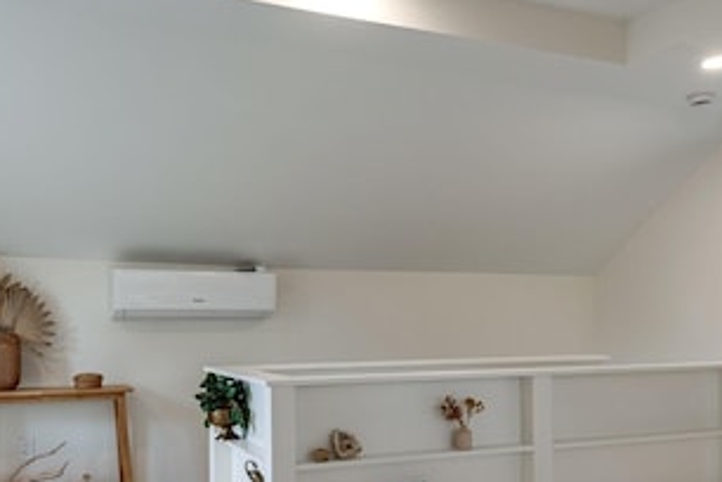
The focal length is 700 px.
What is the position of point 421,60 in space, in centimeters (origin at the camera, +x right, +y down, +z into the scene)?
(27, -81, 333)

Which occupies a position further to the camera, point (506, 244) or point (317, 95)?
point (506, 244)

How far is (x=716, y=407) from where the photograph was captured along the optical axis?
329 centimetres

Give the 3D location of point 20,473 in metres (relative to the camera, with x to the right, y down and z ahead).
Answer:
(-1.98, 1.34, 3.81)

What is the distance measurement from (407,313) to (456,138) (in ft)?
4.75

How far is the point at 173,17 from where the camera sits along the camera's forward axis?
282cm

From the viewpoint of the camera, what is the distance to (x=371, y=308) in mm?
4831

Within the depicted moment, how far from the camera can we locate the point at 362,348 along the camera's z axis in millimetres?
4781

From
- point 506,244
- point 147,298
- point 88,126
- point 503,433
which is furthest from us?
point 506,244

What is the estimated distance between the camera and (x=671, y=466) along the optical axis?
312 cm

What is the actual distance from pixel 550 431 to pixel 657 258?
2609mm

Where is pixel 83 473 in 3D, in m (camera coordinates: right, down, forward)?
(-1.66, 1.39, 3.96)

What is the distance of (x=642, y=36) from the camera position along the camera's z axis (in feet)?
11.1

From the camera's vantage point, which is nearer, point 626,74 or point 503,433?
point 503,433

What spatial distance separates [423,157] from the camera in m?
4.06

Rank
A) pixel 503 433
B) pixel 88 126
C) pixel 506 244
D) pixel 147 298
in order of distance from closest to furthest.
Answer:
pixel 503 433
pixel 88 126
pixel 147 298
pixel 506 244

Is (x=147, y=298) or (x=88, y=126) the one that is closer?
(x=88, y=126)

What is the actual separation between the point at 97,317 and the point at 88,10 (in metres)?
1.98

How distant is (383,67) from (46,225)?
2.04m

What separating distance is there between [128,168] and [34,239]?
79cm

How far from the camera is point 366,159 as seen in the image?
3969mm

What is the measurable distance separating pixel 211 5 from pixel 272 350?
2.43 meters

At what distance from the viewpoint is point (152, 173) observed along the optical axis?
146 inches
